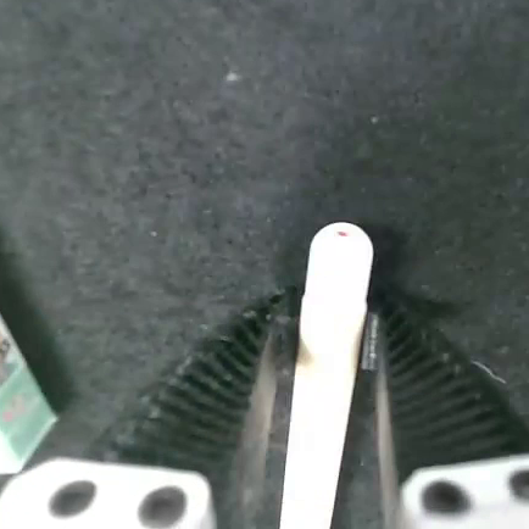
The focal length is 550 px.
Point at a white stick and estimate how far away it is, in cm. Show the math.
Pixel: (341, 249)
Edges: (296, 373), (354, 381)
Size in the image = sqrt((354 - 296)**2 + (381 - 373)**2) = 59 px
Physical size ~ 1.4 cm
Distance = focal length * physical size / size in the image = 550 * 1.4 / 59 = 13.1 cm
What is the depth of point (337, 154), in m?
0.12
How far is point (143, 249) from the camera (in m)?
0.13
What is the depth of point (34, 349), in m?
0.15
